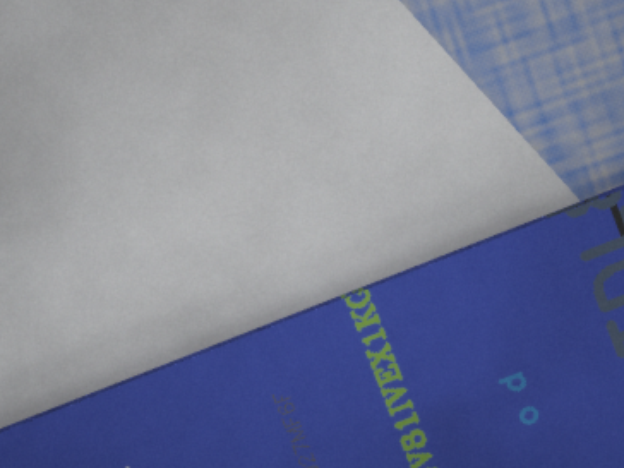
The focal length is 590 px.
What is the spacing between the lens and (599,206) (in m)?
0.13

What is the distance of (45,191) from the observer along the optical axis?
0.439 ft

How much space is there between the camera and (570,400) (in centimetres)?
12.8

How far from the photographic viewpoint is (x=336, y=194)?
13.7cm

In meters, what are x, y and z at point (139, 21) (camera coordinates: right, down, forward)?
(-0.040, -0.048, 0.137)

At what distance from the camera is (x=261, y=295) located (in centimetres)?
13.5

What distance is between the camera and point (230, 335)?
0.441ft

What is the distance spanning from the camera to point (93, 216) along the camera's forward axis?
0.440 feet

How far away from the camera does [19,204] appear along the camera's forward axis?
133mm

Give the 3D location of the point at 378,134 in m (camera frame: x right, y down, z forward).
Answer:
(0.014, -0.022, 0.139)

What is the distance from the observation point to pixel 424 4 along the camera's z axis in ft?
0.46

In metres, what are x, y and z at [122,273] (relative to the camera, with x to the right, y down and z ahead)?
(-0.044, 0.009, 0.134)
